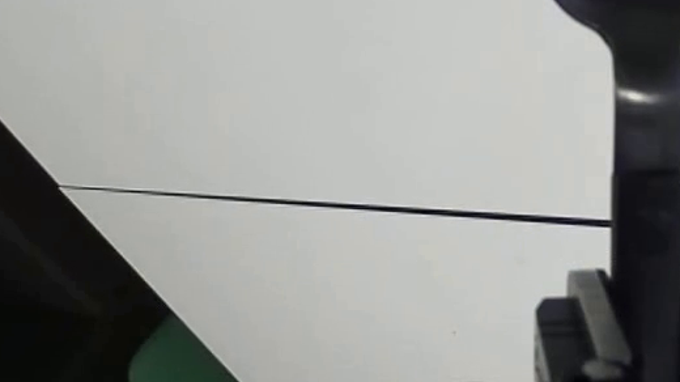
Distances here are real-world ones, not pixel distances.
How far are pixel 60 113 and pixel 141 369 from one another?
0.364 m

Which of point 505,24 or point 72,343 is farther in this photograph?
point 72,343

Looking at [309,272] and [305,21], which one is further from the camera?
[309,272]

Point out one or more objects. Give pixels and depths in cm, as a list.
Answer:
- spoon [649, 54]: 14.4 cm

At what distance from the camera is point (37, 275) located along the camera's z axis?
71.00 inches

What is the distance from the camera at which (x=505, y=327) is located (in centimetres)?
54.0

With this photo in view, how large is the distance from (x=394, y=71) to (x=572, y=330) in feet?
0.927

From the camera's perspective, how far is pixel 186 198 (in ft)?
1.962

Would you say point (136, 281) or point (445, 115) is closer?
point (445, 115)

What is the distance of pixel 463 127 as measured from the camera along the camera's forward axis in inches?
16.48

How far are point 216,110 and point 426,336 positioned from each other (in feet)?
0.693

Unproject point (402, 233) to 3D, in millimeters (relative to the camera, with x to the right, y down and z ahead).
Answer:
(37, 24, 512)

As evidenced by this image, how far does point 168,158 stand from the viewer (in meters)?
0.569

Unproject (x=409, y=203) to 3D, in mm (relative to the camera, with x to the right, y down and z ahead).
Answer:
(39, 7, 485)

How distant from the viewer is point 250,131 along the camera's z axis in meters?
0.505

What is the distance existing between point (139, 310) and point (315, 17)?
1.561m

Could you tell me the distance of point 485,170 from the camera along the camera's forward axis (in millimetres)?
436

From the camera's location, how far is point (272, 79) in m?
0.459
